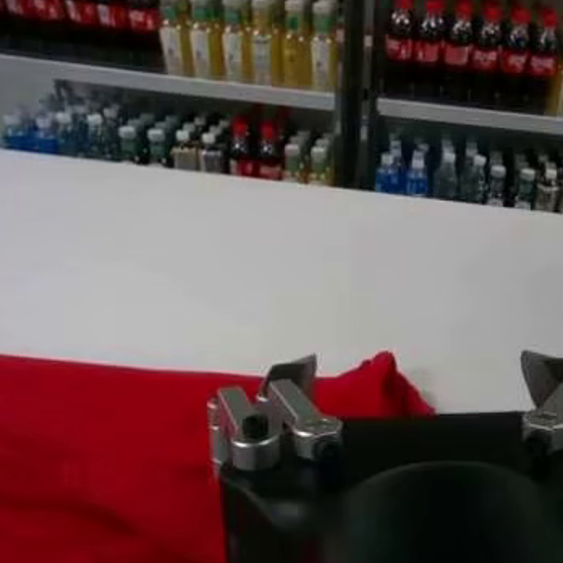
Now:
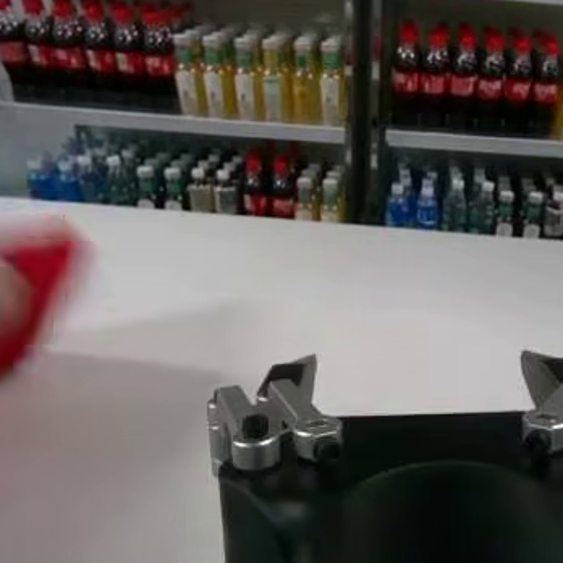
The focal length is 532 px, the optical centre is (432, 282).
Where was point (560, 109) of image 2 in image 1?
[556, 83]
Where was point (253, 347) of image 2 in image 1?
[226, 305]
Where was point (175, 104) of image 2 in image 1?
[159, 62]
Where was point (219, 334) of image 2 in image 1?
[191, 290]
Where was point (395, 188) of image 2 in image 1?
[385, 159]
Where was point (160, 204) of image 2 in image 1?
[144, 167]
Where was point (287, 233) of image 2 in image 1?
[268, 194]
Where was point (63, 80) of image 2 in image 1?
[42, 31]
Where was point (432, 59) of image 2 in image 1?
[427, 26]
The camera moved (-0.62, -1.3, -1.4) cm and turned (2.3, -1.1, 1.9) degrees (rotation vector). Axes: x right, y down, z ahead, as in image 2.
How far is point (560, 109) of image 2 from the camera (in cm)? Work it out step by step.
Match in image 1: (556, 83)
Lens distortion: small
With the camera's turn undone = (556, 83) rotated by (-2.3, 1.1, -1.9) degrees = (559, 102)
Parallax in y = 102 − 109 = -7 px, too small to triangulate
Estimated depth ≈ 134.4 cm
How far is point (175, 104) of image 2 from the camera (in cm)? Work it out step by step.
Match in image 1: (159, 62)
Lens distortion: small
With the camera's turn undone = (159, 62) rotated by (-2.3, 1.1, -1.9) degrees = (169, 97)
Parallax in y = 97 − 104 = -7 px, too small to triangulate
Estimated depth ≈ 132.6 cm
